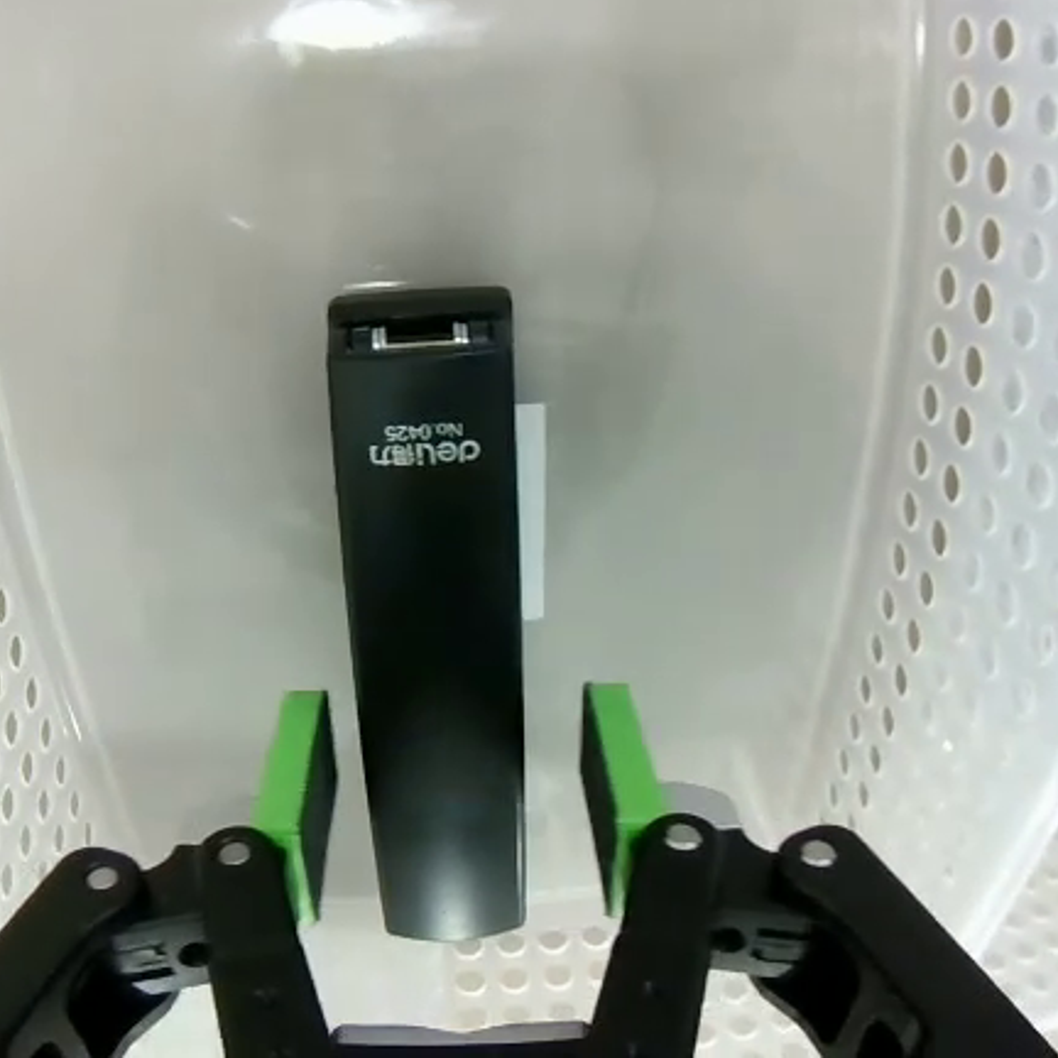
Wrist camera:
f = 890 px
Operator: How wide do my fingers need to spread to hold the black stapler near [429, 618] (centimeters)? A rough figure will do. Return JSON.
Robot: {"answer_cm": 3}
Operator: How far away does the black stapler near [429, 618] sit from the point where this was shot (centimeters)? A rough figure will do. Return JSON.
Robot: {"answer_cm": 13}
